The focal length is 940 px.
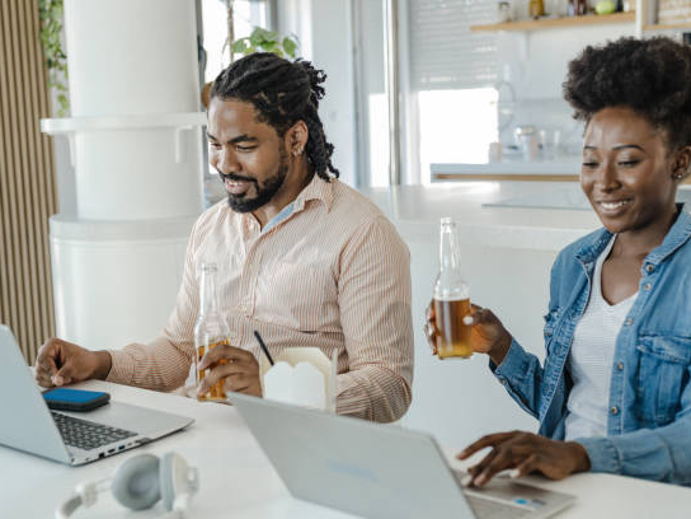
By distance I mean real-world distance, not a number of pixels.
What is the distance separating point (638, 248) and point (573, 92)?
0.29m

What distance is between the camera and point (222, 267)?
2.05 meters

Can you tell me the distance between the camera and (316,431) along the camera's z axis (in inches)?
40.5

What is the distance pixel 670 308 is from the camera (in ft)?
4.91

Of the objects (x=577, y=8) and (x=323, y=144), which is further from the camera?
(x=577, y=8)

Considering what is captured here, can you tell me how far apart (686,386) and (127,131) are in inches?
78.4

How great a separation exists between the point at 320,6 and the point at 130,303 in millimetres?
4577

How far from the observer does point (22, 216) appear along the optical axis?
4450mm

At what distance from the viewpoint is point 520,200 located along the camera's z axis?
9.70ft

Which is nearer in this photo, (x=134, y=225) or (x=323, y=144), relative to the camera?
(x=323, y=144)

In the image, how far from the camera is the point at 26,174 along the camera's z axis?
14.6 ft

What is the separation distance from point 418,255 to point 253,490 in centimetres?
158

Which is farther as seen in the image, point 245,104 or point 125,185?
point 125,185

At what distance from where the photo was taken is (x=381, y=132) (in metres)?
7.10

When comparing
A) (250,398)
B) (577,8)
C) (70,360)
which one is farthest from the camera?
(577,8)

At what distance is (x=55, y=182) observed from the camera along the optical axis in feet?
15.1

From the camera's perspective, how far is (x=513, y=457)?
1.18 m

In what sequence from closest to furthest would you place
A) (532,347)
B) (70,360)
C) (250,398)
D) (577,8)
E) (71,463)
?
(250,398) → (71,463) → (70,360) → (532,347) → (577,8)

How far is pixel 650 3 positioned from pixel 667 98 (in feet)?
12.8

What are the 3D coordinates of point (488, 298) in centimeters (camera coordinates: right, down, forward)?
(40, 11, 264)

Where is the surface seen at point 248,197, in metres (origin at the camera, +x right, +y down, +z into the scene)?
(-0.20, -0.13, 1.96)

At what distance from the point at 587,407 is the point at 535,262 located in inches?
38.4

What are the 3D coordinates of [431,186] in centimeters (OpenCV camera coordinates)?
(34, -29, 368)
